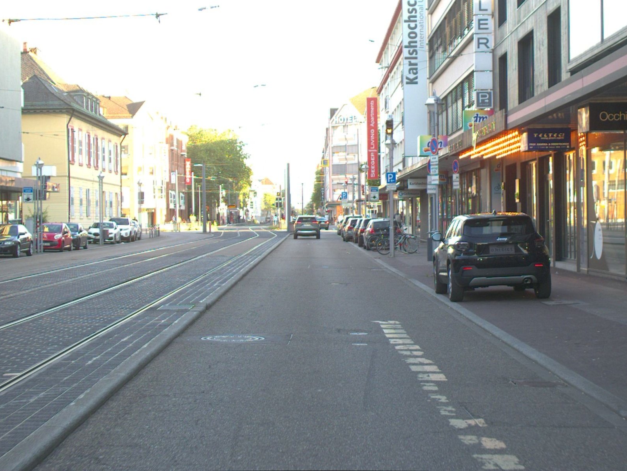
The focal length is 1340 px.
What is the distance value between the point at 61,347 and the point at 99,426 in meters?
5.47

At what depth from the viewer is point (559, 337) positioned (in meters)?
16.7

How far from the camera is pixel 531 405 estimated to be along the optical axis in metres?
11.1

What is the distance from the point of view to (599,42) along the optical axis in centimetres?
2727

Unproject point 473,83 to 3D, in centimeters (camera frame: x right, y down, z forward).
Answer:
(676, -639, 5679)

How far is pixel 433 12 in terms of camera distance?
2796 inches

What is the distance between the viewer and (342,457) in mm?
8518

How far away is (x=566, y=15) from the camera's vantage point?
3501cm

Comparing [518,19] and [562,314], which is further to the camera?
[518,19]

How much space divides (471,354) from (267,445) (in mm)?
6608

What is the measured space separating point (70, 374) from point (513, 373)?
14.3 ft

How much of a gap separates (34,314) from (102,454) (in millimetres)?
11478

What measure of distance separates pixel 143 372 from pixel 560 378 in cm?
404

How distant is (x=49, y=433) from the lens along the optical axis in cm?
882

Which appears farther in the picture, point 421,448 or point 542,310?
point 542,310

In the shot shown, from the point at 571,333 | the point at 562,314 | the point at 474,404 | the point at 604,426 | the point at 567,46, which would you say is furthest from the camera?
the point at 567,46

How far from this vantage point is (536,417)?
10327 mm

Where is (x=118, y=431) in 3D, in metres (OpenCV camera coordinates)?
(-1.37, 1.36, 9.44)

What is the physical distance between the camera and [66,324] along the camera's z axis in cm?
1811

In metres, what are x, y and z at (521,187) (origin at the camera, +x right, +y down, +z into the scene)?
(6.92, -1.57, 44.65)

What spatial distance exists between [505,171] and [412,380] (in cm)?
3667

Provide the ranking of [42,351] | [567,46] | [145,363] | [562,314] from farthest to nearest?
[567,46], [562,314], [42,351], [145,363]

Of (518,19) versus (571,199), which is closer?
(571,199)
